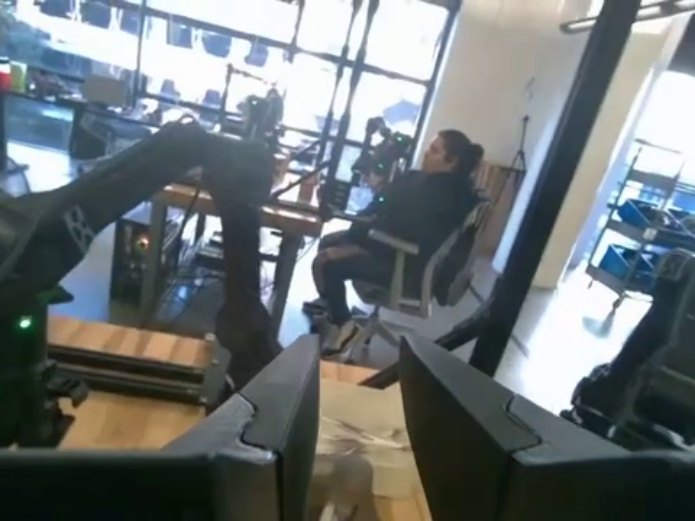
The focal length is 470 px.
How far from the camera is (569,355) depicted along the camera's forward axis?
3.421m

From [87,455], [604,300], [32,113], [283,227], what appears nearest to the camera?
[87,455]

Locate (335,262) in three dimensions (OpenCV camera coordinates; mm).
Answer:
(-68, 12, 2472)

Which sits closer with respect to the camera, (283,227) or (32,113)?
(283,227)

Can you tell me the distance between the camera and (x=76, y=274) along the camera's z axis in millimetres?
2693

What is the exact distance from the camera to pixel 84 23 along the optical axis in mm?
3728

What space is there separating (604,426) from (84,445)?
0.801 metres

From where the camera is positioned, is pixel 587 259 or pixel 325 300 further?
pixel 587 259

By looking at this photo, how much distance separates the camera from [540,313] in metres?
4.144

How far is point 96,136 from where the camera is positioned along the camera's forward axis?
3.952 meters

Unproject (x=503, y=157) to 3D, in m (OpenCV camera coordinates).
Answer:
(1.534, -1.024, 4.720)

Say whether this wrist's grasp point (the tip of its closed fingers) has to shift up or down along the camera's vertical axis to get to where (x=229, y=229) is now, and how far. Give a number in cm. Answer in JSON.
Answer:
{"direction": "up", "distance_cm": 5.9}

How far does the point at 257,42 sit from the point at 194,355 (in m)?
3.831

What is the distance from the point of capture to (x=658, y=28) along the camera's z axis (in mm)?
4024

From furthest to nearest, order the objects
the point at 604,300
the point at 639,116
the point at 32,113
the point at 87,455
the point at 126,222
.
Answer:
the point at 604,300 → the point at 639,116 → the point at 32,113 → the point at 126,222 → the point at 87,455

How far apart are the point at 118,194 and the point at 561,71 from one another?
488.5 cm

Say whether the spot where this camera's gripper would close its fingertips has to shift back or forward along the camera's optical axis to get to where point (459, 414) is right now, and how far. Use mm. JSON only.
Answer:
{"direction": "back", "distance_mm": 38}

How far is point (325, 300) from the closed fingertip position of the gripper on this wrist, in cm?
245.1

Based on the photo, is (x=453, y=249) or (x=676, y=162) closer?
(x=453, y=249)

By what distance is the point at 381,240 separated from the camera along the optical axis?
7.572ft

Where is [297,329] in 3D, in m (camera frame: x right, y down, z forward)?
(-0.292, 0.398, 2.708)

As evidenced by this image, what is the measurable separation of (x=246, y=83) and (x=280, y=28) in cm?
61.0

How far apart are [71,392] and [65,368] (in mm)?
277

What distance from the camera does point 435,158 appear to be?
2.297 metres

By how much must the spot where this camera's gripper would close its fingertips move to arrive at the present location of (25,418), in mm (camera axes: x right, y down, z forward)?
(-284, 118, 279)

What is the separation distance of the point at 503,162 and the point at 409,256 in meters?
2.826

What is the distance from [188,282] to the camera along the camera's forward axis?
2748 millimetres
